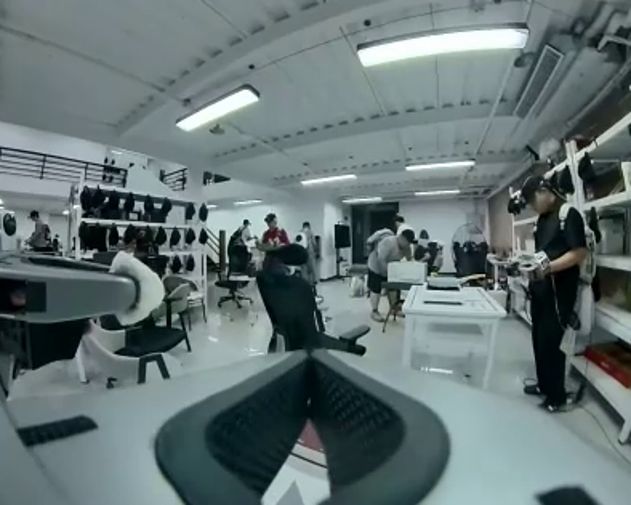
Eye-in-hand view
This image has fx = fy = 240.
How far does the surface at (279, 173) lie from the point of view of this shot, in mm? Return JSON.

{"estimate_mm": 4849}

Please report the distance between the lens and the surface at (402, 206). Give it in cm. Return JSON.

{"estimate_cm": 511.6}

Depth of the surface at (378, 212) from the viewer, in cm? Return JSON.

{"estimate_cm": 525.6}

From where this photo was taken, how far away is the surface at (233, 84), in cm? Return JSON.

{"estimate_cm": 220.2}

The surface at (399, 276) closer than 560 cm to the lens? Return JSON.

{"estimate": true}

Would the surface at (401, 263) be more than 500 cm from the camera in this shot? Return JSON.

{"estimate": false}

